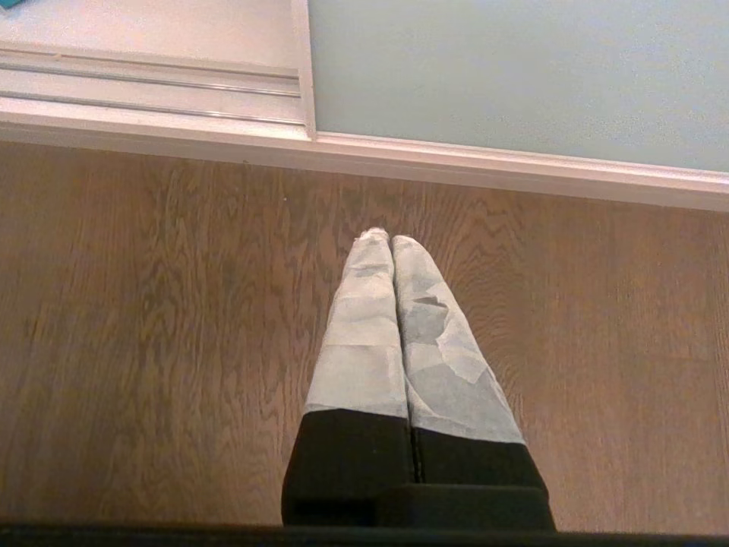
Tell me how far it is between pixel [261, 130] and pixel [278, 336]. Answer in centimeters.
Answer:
27.1
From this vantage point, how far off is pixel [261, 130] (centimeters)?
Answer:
63.4
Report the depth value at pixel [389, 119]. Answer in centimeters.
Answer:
58.2
